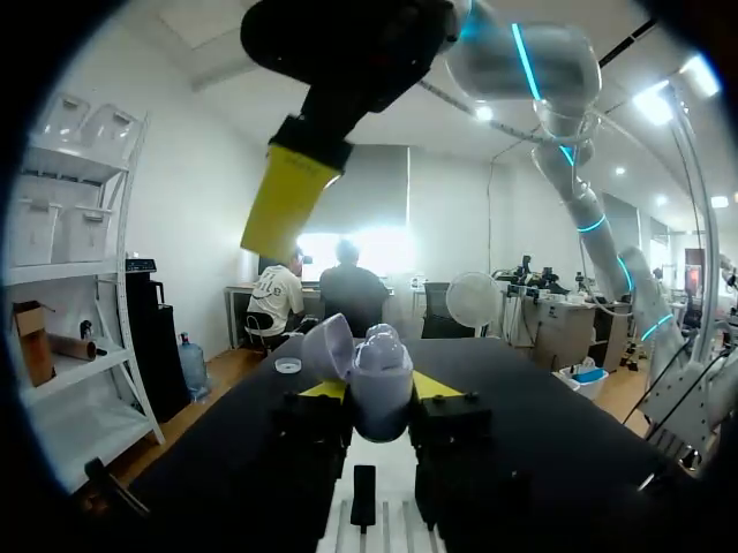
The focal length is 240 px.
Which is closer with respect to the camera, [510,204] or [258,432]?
[258,432]

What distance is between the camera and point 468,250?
9.188ft

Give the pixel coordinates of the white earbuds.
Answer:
[381,336]

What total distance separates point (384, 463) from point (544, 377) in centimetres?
41.4

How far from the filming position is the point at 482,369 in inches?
19.99

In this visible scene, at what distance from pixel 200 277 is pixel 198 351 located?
77.9cm

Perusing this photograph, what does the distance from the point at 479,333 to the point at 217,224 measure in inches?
96.83

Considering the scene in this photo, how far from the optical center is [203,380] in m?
1.310

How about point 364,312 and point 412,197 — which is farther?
point 412,197

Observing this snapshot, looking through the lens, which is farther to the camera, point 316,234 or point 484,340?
point 316,234

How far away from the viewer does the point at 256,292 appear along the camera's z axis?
5.339 ft

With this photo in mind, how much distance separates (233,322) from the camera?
2207mm

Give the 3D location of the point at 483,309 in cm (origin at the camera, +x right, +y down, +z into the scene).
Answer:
(59.9, 15.9, 131.1)

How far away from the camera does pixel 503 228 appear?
2785 millimetres

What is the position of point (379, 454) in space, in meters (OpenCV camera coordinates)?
(0.000, 0.211, 0.242)

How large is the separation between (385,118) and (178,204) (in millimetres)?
2135

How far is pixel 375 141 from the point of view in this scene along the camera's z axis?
2635 millimetres

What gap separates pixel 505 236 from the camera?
2.789m
